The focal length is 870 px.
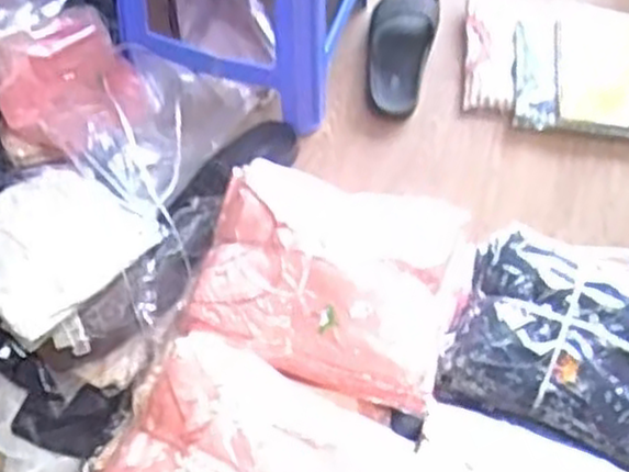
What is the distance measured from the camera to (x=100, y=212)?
49.06 inches

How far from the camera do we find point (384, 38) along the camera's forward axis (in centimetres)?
146.8

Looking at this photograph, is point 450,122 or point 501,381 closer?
point 501,381

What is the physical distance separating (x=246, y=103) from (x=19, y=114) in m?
0.352

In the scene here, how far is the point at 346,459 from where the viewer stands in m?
0.862

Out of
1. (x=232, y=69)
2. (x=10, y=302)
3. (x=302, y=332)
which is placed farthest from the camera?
(x=232, y=69)

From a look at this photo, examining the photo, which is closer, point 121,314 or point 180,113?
point 121,314

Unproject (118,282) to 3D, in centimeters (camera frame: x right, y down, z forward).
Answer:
(-27.4, 6.5, 120.8)

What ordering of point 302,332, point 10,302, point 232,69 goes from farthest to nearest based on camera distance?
point 232,69 → point 10,302 → point 302,332

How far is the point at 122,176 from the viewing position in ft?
4.180

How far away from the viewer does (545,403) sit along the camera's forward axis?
3.349 ft

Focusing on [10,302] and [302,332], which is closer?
[302,332]

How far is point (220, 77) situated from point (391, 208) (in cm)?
48.1

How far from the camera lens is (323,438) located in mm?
877

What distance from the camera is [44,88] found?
1.371m

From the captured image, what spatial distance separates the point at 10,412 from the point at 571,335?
75.0 cm

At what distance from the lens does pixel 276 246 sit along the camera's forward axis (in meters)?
0.975

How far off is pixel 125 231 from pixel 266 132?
0.949 feet

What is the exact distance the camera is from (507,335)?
1.044 metres

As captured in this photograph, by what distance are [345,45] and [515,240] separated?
565 millimetres

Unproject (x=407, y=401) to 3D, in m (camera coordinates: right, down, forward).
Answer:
(0.102, 0.180, 0.943)

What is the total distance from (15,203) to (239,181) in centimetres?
39.7

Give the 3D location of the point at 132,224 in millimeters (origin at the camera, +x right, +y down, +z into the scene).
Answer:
(-263, -17, 1248)
